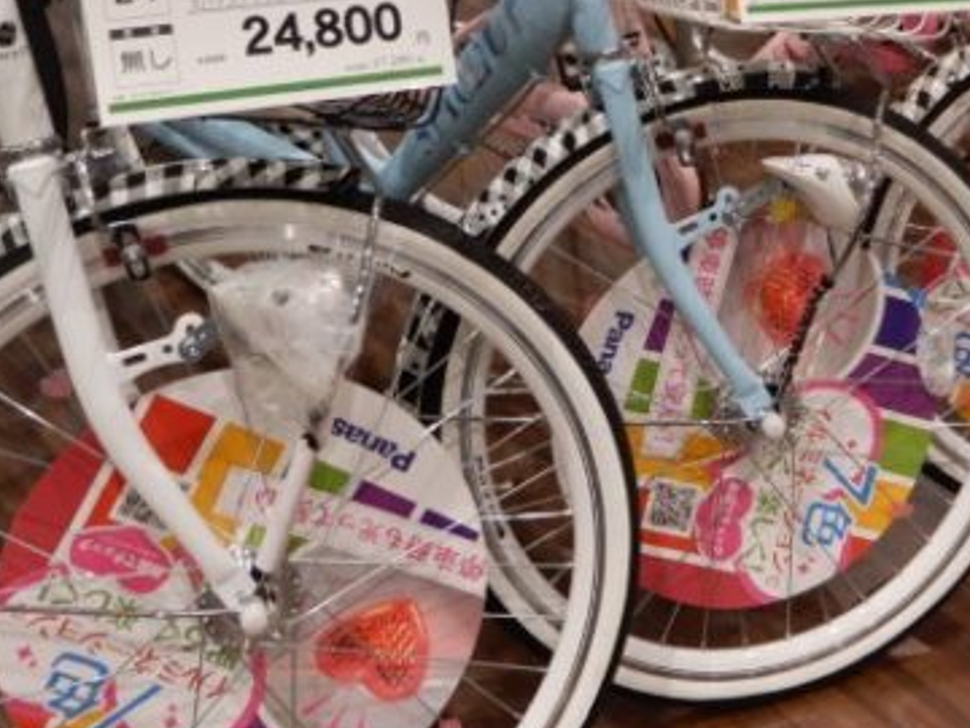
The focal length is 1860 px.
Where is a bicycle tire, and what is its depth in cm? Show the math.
Location: (858, 357)
Edges: (734, 76), (847, 670)
Apparent span = √((847 − 734)² + (670 − 76)²) = 605 px
Real span ≈ 58.1 cm
Distance = focal length × real span ÷ apparent span = 1860 × 58.1 ÷ 605 = 178.6 cm
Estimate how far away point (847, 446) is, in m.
1.801
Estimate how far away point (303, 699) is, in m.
1.585
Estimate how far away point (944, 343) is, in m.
1.832
